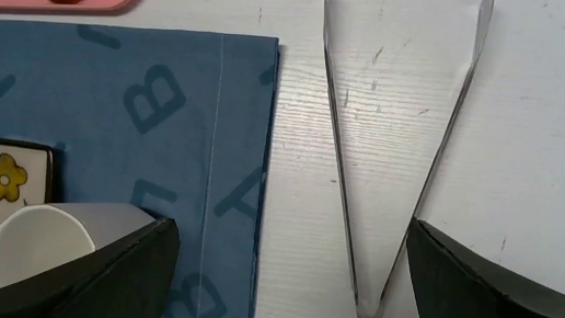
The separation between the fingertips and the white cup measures twenty-four centimetres.
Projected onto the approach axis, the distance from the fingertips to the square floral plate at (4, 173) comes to seventeen centimetres.
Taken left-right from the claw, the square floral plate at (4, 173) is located twenty-eight centimetres left.
